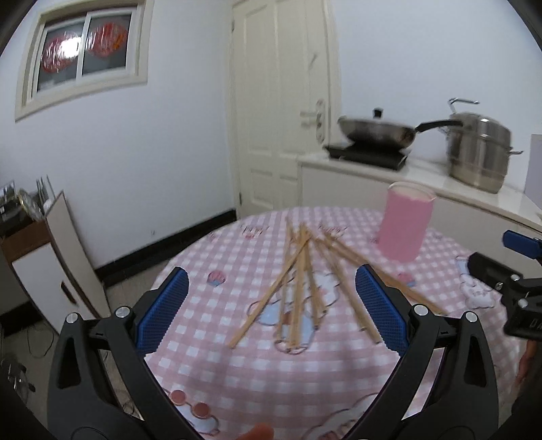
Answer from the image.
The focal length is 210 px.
1. The spot at pixel (199,43) — depth in cm? Number only.
117.3
2. Say the depth of the spot at pixel (412,58). [cm] Number only.
62.8
3. Please estimate how far the spot at pixel (161,109) lies from the spot at pixel (254,283). [cm] Number only.
143.6
4. distance camera the spot at pixel (206,47)
[cm] Number only.
123.0
